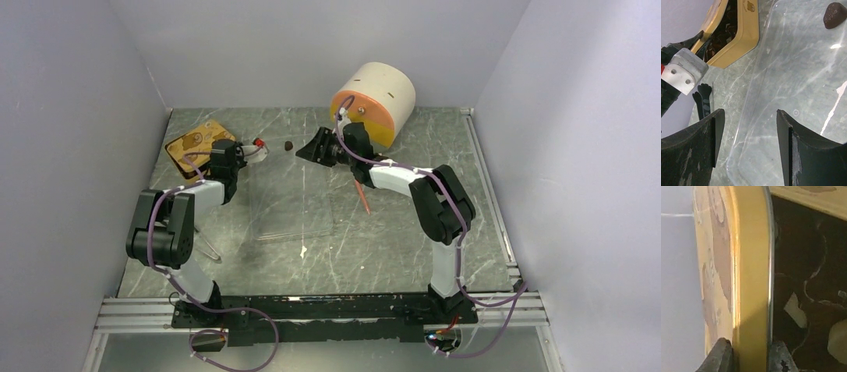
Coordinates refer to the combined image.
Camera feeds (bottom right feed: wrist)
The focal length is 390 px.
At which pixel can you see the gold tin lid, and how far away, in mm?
(744,261), 127 mm

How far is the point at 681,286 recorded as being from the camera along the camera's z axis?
0.472 metres

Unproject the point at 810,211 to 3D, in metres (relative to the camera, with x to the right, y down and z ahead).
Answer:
(0.029, -0.034, 0.196)

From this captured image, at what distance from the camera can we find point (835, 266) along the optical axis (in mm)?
195

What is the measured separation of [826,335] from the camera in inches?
8.45

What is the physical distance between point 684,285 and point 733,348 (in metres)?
0.354

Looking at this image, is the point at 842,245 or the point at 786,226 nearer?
the point at 842,245

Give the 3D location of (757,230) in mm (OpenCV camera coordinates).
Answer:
(1, -15, 125)

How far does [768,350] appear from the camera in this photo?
0.127 m

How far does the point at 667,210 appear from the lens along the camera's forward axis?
523mm

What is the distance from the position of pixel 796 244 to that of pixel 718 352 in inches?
4.12

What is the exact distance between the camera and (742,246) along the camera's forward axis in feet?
0.412

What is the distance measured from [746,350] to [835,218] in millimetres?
84

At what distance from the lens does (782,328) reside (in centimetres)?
23.8

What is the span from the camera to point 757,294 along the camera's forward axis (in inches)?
5.09
